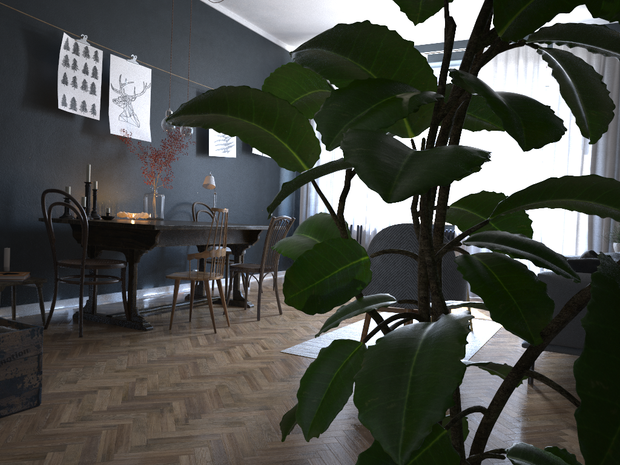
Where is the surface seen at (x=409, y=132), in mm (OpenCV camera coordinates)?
(147, -160, 791)

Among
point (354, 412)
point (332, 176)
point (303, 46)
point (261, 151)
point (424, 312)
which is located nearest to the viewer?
point (303, 46)

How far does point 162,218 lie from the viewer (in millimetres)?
4686

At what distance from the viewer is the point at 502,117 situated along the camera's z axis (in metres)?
0.47

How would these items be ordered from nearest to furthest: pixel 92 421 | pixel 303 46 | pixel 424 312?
pixel 303 46, pixel 424 312, pixel 92 421

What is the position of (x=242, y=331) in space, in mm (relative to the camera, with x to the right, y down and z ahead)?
(-470, 630, 3740)

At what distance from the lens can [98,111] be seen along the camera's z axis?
4305mm

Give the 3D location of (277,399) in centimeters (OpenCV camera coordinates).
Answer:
(-14, 71, 240)

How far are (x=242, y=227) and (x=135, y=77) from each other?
1.69m

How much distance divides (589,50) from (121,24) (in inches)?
181

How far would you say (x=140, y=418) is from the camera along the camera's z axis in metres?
2.11

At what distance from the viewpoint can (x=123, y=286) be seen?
367cm

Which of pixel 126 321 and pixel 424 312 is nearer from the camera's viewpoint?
pixel 424 312

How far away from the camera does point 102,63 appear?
4.42 m

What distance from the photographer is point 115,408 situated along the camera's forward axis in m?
2.20

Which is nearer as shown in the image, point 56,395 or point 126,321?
point 56,395

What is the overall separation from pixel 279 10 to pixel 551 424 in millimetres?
4930

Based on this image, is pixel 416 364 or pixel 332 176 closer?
pixel 416 364

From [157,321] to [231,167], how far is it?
2.56 meters

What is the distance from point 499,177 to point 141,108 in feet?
12.3

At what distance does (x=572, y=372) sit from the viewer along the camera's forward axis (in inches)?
121

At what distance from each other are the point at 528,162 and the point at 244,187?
10.3 ft

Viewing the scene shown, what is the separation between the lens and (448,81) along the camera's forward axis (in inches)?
257
